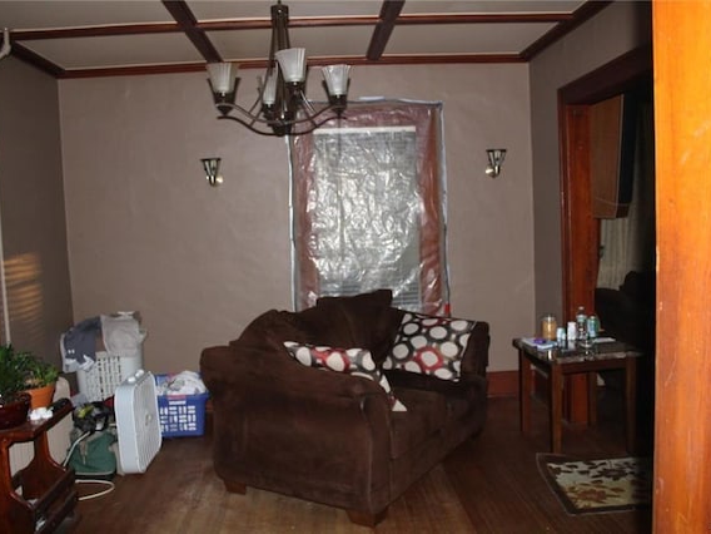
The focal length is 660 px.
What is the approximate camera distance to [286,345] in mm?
3214

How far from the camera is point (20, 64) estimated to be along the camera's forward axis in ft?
14.0

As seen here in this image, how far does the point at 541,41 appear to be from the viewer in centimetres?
455

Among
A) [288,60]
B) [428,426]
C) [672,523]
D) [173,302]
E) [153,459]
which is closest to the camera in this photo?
[672,523]

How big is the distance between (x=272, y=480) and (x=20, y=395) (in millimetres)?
1232

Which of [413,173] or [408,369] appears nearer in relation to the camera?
[408,369]

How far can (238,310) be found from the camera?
5073 mm

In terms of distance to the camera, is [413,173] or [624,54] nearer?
[624,54]

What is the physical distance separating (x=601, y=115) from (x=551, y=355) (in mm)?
1827

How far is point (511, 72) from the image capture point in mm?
5054

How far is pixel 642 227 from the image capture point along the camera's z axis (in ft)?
18.1

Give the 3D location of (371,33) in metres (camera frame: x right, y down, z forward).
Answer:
(0.10, -1.48, 4.21)

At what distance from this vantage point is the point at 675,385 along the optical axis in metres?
1.01

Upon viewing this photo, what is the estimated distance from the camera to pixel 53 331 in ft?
15.0

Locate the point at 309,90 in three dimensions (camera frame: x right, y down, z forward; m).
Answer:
(-0.34, -1.31, 4.94)

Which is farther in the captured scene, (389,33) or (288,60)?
(389,33)

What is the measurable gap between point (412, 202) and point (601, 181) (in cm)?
135

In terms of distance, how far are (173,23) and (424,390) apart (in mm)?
2563

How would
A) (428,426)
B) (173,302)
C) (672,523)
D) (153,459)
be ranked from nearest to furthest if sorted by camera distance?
(672,523) < (428,426) < (153,459) < (173,302)

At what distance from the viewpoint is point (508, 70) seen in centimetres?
505

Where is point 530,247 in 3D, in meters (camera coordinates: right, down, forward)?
(1.35, -0.15, 5.17)

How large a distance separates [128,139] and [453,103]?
8.07ft

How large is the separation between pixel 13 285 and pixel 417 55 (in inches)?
124
